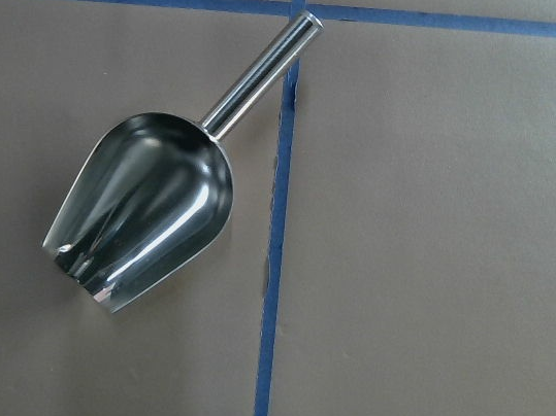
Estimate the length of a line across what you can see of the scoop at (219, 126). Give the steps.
True size ≈ 23.7 cm
Opposite edges: (70, 276), (321, 25)
Apparent size = √((321 − 70)² + (276 − 25)²) = 355 px
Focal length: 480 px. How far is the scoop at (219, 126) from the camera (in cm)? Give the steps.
Depth = focal length × true size ÷ apparent size = 480 × 23.7 ÷ 355 = 32.0 cm
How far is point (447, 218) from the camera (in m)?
0.337
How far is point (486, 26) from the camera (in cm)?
33.5
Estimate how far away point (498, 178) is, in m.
0.336
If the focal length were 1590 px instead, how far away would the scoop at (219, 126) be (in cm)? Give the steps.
Depth = focal length × true size ÷ apparent size = 1590 × 23.7 ÷ 355 = 106.1 cm
